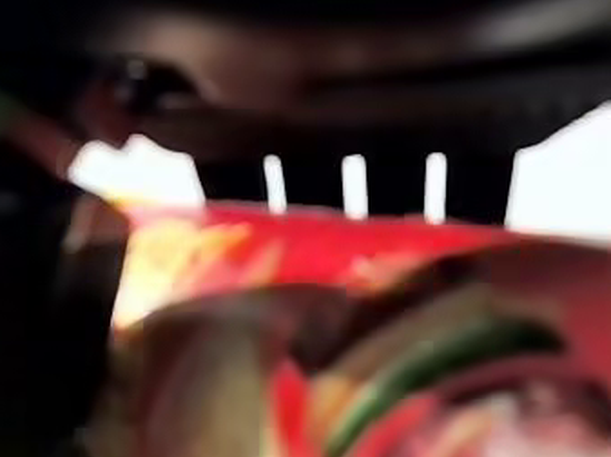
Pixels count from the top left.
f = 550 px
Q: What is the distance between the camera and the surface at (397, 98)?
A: 6.9 cm
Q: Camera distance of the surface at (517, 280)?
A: 5.8 cm
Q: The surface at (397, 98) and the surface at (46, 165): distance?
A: 4.7 cm
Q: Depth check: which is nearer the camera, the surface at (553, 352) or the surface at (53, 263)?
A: The surface at (553, 352)
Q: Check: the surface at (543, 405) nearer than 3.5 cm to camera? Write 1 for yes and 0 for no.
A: 0
